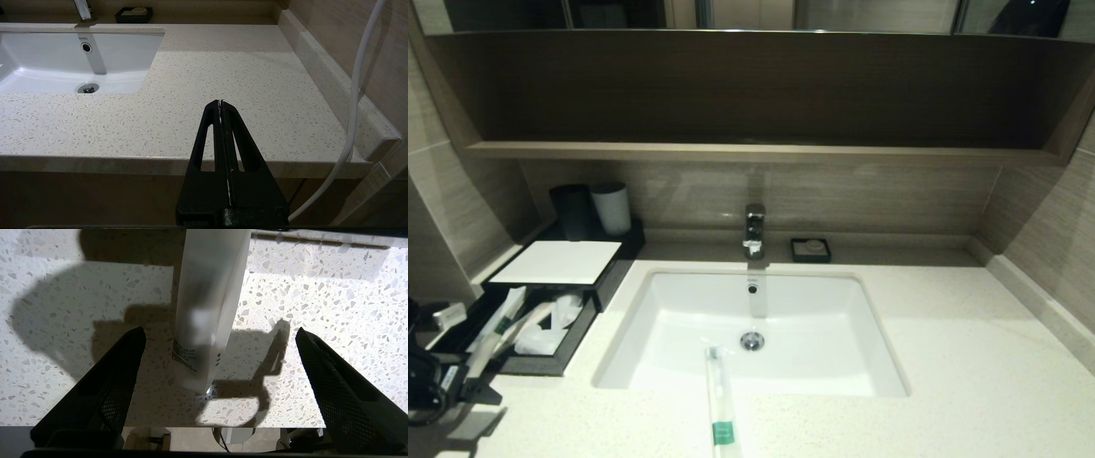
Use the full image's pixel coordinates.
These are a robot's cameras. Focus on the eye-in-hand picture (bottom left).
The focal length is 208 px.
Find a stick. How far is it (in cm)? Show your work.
Pixel: (207, 308)
Edge pixels: (176, 304), (236, 313)
Apparent size = sqrt((236 - 176)^2 + (313 - 304)^2) = 61 px
Actual size ≈ 2.8 cm
Depth = focal length * actual size / apparent size = 208 * 2.8 / 61 = 9.5 cm
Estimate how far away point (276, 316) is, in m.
0.140
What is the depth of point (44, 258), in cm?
11.8
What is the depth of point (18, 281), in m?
0.121
